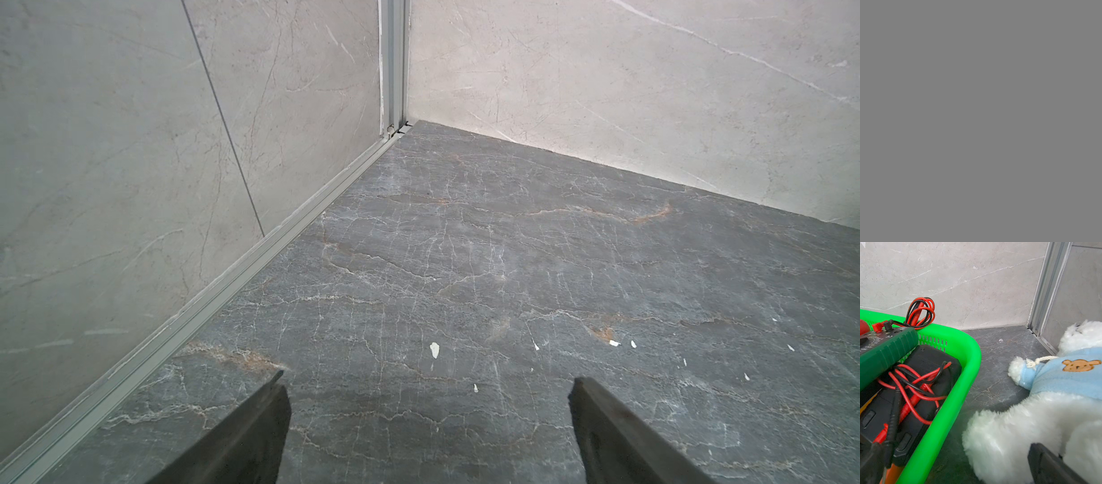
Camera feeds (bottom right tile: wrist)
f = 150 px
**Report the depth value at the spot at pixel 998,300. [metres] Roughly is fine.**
0.42 m

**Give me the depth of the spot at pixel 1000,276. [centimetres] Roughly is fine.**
39 cm

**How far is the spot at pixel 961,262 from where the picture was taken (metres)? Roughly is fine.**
0.35 m

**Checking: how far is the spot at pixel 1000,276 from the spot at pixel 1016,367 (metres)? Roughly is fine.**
0.24 m

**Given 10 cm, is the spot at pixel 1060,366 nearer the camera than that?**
No

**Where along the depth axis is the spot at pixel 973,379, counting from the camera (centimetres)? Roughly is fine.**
16 cm

